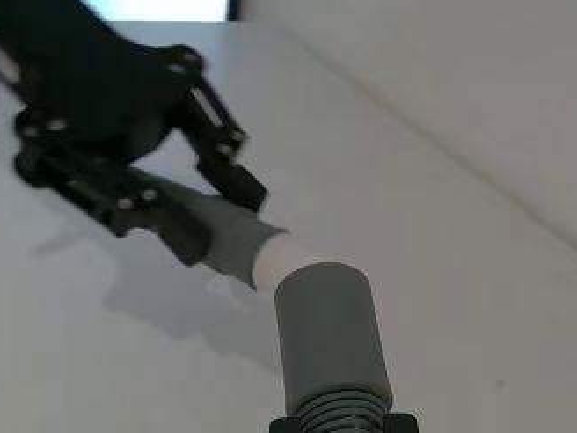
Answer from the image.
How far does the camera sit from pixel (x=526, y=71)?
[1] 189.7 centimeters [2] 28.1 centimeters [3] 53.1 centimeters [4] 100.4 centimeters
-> 3
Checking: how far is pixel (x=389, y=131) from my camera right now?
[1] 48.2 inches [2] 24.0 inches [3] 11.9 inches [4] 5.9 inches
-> 2
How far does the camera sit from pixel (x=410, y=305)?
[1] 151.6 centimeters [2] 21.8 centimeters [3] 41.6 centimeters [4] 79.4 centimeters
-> 3
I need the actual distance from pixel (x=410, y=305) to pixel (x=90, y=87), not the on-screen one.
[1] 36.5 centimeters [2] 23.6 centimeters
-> 2
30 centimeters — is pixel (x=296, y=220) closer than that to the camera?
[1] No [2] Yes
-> 1
